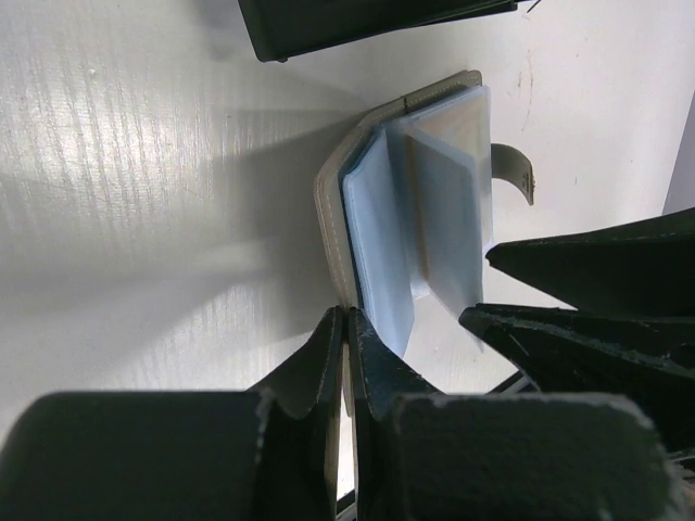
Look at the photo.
Between pixel (444, 251) and pixel (243, 227), which is nearer the lens? Tell me briefly. Pixel (243, 227), I think.
In this picture, how far from the camera is pixel (584, 51)? I need it in cm. No need to be exact. Tell me briefly. 31 cm.
Estimate how far from the lens pixel (504, 267) is. I need it in cm. No need to be exact. Tell me briefly. Estimated at 20 cm.
Which one is more in the foreground, pixel (98, 71) or pixel (509, 28)? Tell me briefly. The closer one is pixel (98, 71).
